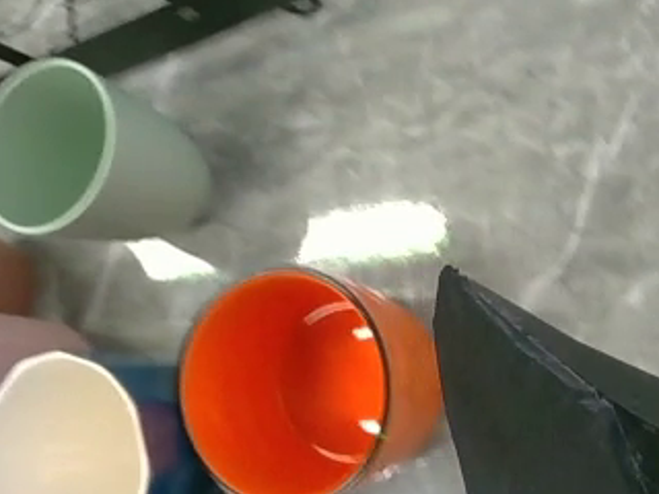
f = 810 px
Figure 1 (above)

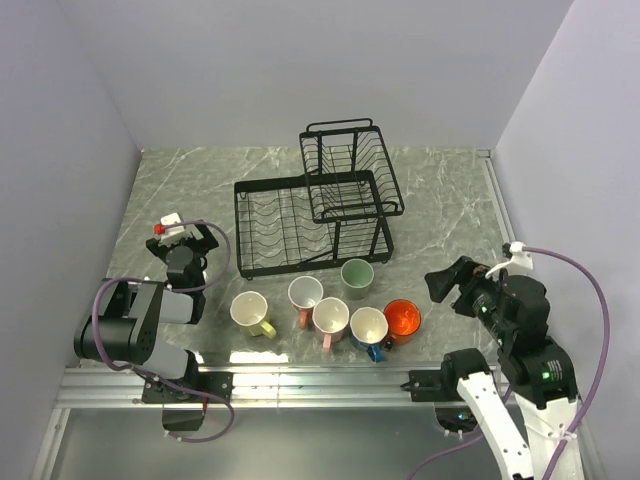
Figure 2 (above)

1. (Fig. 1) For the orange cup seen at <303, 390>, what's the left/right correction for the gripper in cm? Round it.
Looks like 4 centimeters right.
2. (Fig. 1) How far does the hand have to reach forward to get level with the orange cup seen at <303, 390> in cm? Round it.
I'd say 8 centimeters.
